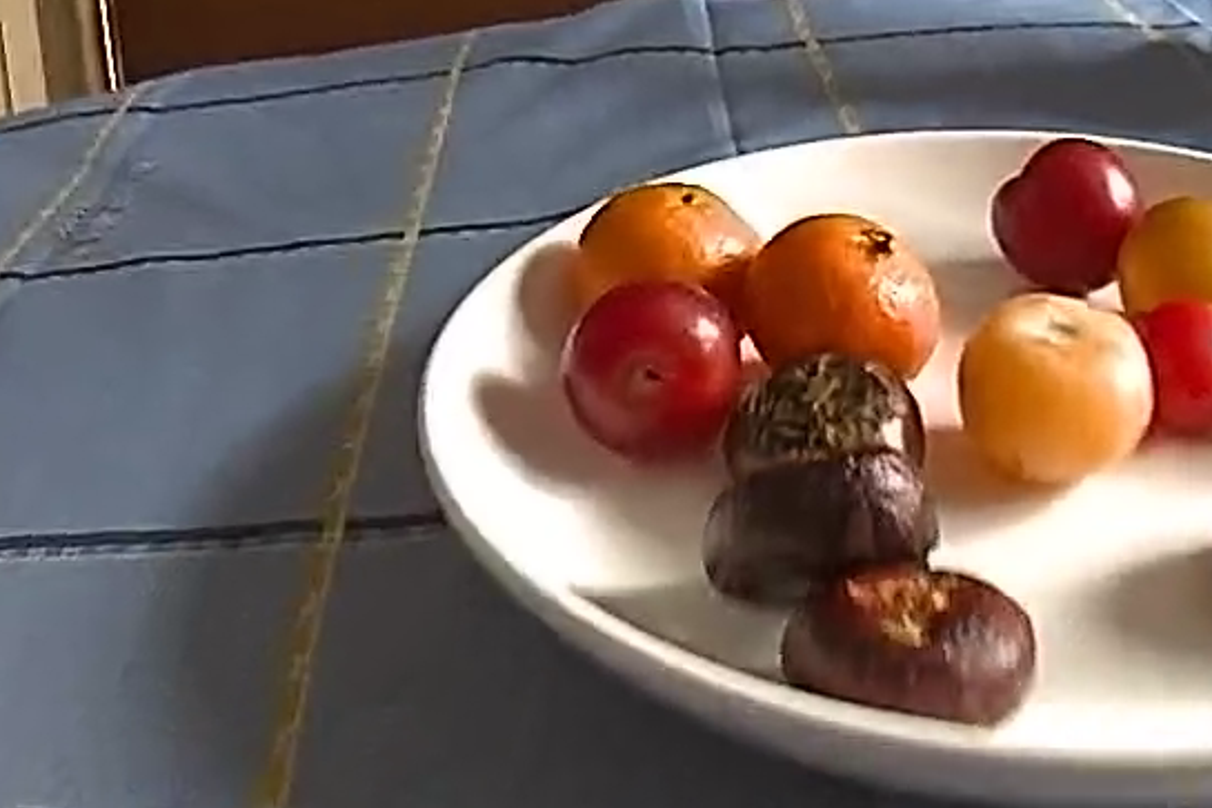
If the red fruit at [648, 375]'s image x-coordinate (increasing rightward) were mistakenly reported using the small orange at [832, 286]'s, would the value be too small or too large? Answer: Too large
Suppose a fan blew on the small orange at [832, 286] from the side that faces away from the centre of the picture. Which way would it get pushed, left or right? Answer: Left
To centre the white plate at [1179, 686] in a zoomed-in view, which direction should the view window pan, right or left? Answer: Right
